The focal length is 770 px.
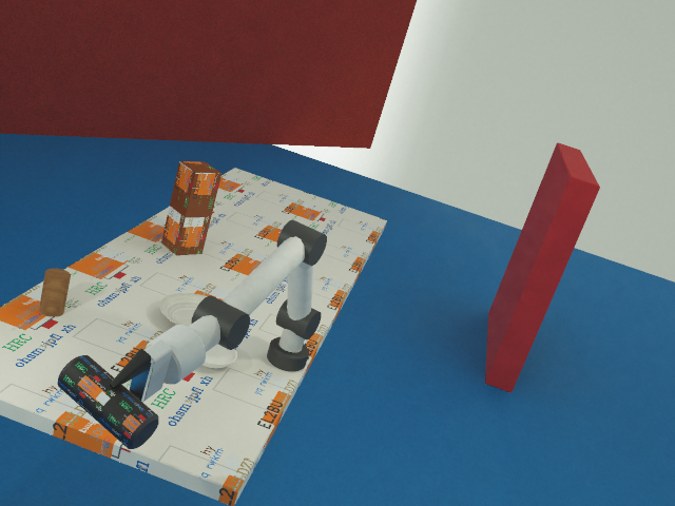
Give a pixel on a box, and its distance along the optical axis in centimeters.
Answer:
[191, 208], 177.6 centimeters

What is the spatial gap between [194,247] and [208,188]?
0.500 feet

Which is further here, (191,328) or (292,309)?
(292,309)

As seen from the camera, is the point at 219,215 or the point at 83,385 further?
the point at 219,215

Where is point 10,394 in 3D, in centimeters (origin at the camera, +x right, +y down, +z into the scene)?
(-49.9, 21.6, 117.2)

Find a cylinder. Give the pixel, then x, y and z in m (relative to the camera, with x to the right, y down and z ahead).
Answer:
(54,292), at (-0.512, 0.071, 1.389)

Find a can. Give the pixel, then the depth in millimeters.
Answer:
[108,402], 955 millimeters

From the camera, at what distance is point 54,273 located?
1.397m

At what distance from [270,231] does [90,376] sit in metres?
1.195

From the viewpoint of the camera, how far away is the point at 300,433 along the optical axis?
253.9 cm

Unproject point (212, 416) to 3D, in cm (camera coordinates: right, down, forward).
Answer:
(-20.6, 27.0, 126.8)

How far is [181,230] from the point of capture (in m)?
1.788

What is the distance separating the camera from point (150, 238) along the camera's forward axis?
1.857 m

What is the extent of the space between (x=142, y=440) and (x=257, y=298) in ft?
0.984

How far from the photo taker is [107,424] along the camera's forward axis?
0.954 meters

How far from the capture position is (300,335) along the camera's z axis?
4.759 feet

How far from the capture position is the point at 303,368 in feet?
4.885

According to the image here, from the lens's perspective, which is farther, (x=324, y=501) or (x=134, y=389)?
(x=324, y=501)

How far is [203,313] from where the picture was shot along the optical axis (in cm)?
112.7

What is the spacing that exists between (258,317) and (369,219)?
93.3cm
